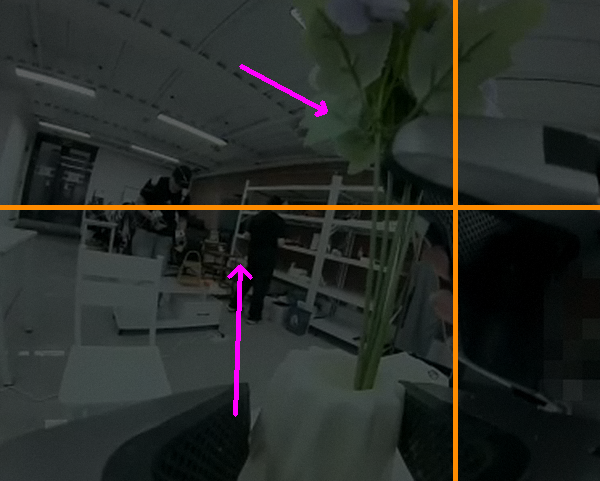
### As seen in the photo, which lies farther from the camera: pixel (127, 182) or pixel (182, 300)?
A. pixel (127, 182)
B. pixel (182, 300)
A

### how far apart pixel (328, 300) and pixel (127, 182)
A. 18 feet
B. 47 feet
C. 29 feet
A

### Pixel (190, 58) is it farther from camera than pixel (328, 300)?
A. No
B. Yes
A

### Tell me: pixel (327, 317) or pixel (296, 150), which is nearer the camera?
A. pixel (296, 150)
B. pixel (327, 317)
B

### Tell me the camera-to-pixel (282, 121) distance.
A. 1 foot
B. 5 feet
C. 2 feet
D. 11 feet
D

